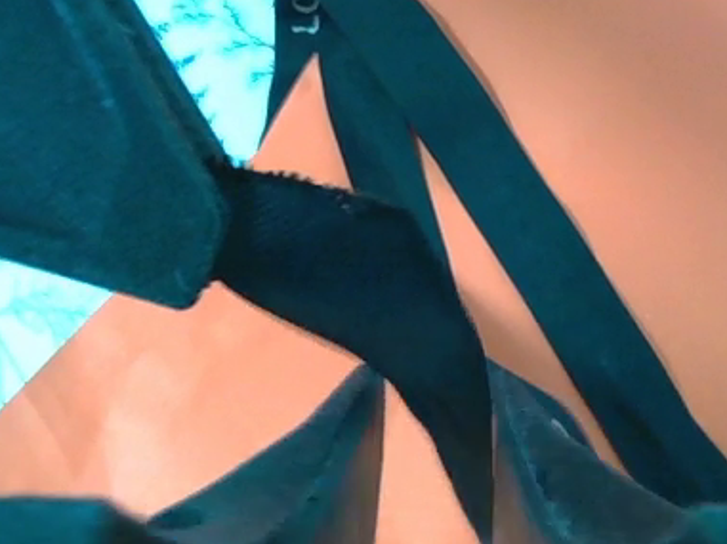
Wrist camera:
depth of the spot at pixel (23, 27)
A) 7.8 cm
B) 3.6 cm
A)
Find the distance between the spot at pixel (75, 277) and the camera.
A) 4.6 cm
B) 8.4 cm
B)
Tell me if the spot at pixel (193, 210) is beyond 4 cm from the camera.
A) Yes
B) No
A)
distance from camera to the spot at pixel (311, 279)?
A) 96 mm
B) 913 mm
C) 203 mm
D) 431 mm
A)
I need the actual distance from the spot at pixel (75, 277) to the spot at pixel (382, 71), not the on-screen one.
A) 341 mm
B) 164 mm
B)
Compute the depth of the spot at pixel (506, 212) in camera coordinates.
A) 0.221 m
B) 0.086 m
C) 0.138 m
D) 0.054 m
A)
